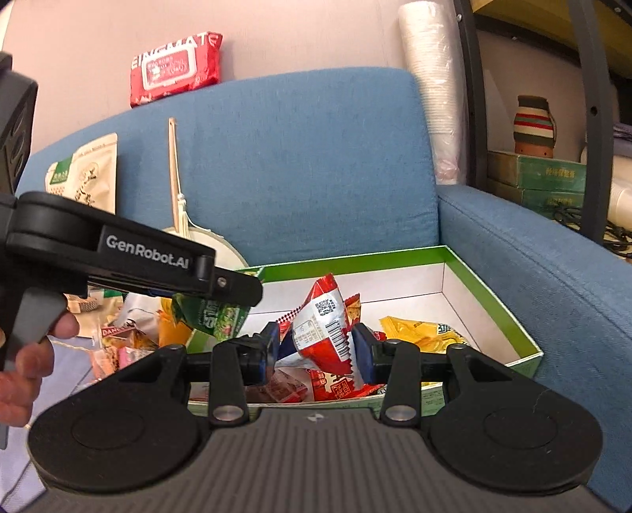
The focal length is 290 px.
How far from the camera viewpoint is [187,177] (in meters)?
0.36

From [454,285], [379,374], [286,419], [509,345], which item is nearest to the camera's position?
[286,419]

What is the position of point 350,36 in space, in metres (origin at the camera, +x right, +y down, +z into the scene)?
(0.051, -0.372, 0.387)

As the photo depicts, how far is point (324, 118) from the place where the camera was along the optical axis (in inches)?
14.04

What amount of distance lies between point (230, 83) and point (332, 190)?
0.734 feet

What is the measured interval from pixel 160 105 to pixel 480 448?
1.635ft

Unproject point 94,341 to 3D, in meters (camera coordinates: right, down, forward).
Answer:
(-0.293, 0.108, 0.291)

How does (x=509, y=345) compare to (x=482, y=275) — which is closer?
(x=509, y=345)

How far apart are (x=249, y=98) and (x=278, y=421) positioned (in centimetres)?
40.6

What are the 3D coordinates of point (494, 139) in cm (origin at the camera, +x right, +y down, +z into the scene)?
(30.6, -21.0, 42.1)

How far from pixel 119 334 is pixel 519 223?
45.2cm

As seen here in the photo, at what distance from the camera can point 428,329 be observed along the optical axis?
0.703 ft

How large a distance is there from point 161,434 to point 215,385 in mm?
23

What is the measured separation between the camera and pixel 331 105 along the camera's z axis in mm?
357

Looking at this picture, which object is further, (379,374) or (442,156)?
(442,156)

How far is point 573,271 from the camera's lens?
0.15 meters

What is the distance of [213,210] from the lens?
36.2cm

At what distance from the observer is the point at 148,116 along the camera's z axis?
35.9cm

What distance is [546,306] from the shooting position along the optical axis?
168mm

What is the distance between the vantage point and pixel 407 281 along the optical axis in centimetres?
36.2

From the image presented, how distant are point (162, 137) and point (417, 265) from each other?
1.299 ft

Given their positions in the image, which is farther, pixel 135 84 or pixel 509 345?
pixel 135 84

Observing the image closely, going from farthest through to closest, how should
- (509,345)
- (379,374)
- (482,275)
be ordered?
(482,275) → (509,345) → (379,374)
